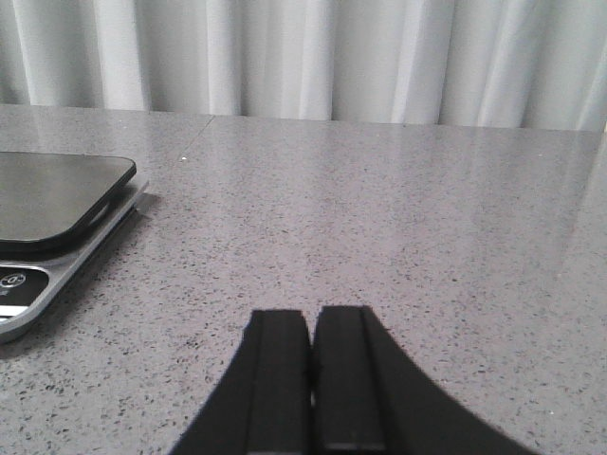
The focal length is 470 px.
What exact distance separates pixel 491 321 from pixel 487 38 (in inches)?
19.54

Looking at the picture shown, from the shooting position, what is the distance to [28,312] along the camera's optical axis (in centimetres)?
22.6

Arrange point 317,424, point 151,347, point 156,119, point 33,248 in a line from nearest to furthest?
point 317,424, point 151,347, point 33,248, point 156,119

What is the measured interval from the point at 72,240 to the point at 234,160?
24.7 cm

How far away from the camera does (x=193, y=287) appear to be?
28.4cm

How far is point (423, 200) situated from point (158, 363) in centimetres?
27.9

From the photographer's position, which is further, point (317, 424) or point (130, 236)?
point (130, 236)

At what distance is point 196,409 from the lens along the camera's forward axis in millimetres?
201

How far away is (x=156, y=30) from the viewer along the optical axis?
656 mm

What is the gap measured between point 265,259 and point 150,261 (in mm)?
75

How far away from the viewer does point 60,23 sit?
65.2 centimetres

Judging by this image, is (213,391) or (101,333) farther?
(101,333)

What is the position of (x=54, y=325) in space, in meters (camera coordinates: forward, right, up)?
(0.248, -0.129, -0.057)

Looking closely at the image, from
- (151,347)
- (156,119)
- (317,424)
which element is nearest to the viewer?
(317,424)

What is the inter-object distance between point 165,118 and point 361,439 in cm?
63.5

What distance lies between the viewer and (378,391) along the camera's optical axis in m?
0.078

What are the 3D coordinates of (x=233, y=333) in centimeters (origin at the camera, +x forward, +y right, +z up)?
(24.8, -3.5, -6.2)

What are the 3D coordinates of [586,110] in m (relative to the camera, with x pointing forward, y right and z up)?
(0.665, 0.403, 0.150)

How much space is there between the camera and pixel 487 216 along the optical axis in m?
0.395

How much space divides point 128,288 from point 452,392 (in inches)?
7.39

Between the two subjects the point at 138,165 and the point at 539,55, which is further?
the point at 539,55

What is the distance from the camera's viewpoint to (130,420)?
195 mm

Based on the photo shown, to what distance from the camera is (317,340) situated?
0.095 m
